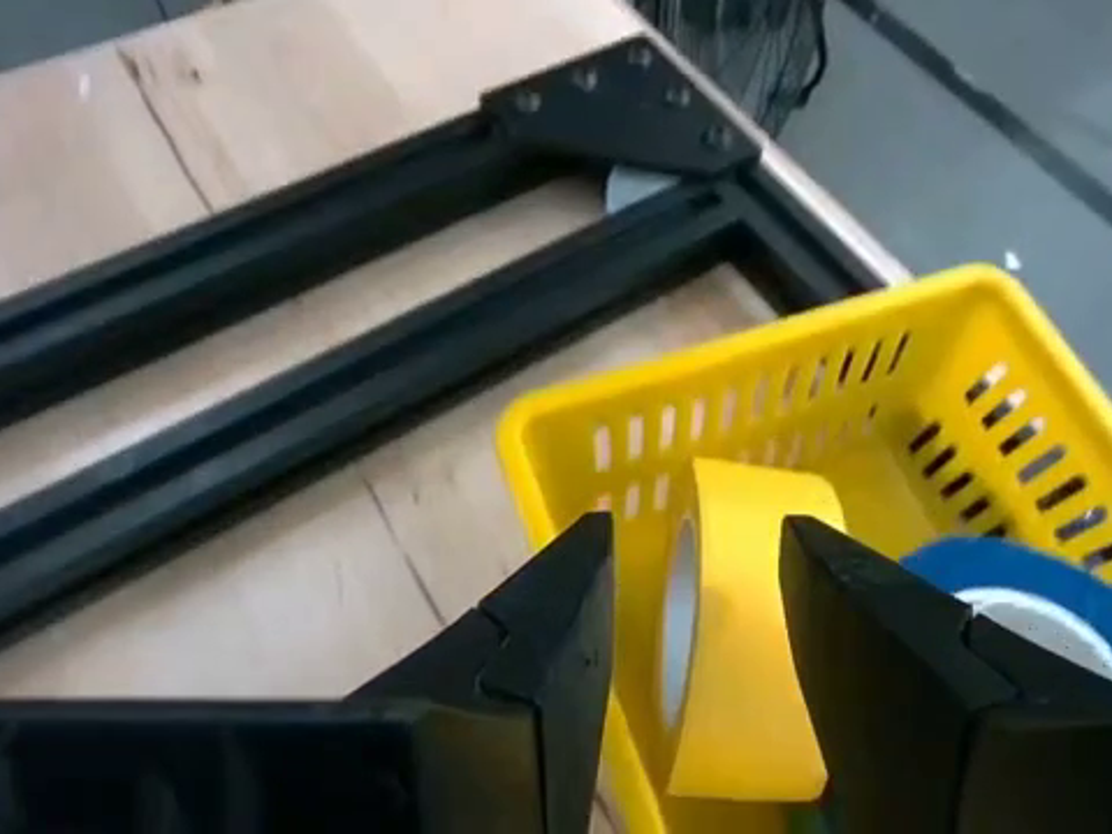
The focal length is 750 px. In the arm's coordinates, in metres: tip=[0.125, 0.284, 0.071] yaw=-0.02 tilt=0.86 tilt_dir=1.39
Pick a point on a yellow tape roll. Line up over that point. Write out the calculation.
Yellow tape roll: at (742, 624)
Going straight down, the gripper lands at: (679, 574)
Gap right in the picture ~ 0.010 m
Gap up in the picture ~ -0.007 m
Picture right, in the arm's axes = (cos(yaw), sin(yaw)) = (cos(-0.02), sin(-0.02)) = (1.000, -0.020)
Picture up, in the arm's axes = (-sin(yaw), cos(yaw)) = (0.020, 1.000)
Move = gap right * picture right + gap up * picture up = 0.010 * (1.000, -0.020) + (-0.007) * (0.020, 1.000) = (0.010, -0.007) m
Goal = tip + move = (0.125, 0.284) + (0.010, -0.007) = (0.135, 0.277) m
Length of the move = sqrt(0.010**2 + (-0.007)**2) = 0.012 m
Lined up already (within 0.02 m)? 0.012 < 0.02, so yes
